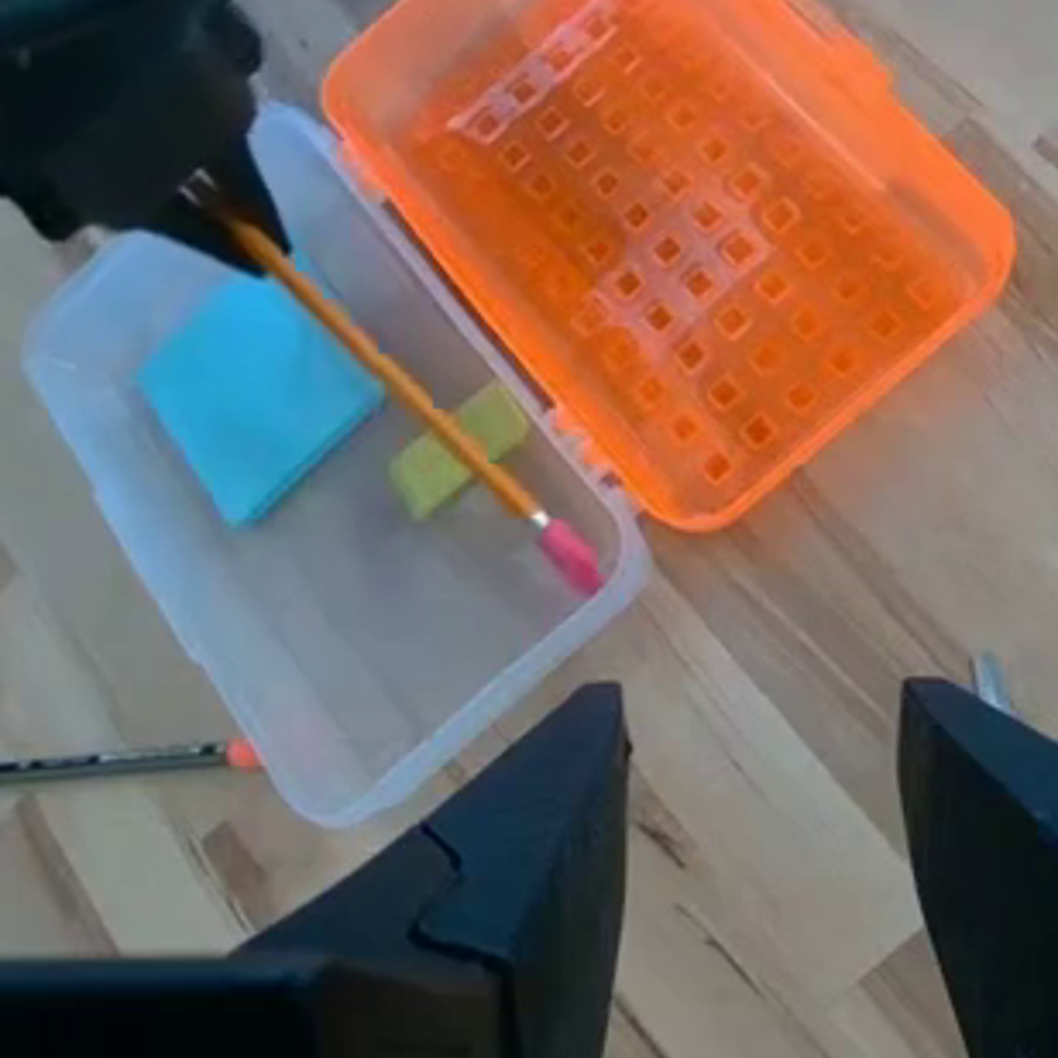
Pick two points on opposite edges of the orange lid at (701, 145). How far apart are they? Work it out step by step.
Real span ≈ 15.5 cm
Edges: (490, 329), (840, 25)
Apparent span = √((840 - 490)² + (329 - 25)²) = 464 px
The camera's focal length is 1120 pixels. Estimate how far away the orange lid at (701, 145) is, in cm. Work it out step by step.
Distance = focal length × real span / apparent span = 1120 × 15.5 / 464 = 37.4 cm
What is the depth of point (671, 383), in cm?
36.1
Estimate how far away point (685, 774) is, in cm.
33.4
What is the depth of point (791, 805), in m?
0.326
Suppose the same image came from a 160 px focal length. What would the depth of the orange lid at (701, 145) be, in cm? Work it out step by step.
Distance = focal length × real span / apparent span = 160 × 15.5 / 464 = 5.3 cm
